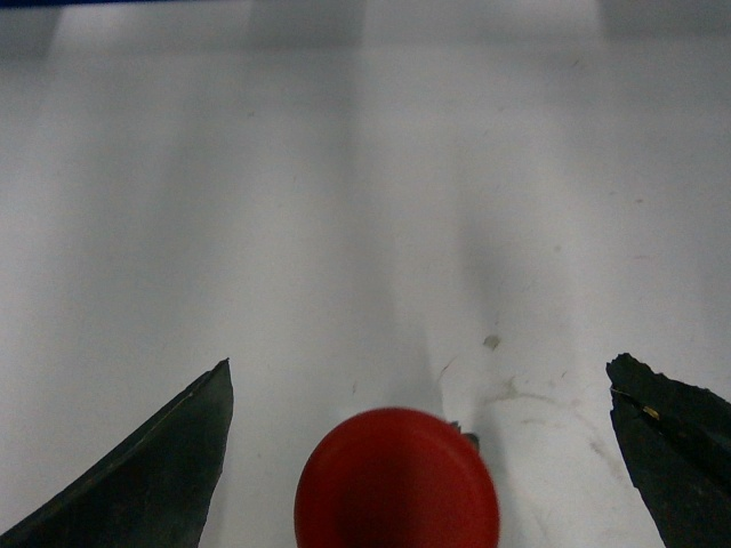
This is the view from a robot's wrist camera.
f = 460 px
Point column 472, row 126 is at a depth of 7.7 inches.
A string stretched from point column 498, row 462 to point column 548, row 113 would measure 5.6 inches.
From where the picture was taken, point column 396, row 106 is about 8.0 inches away.
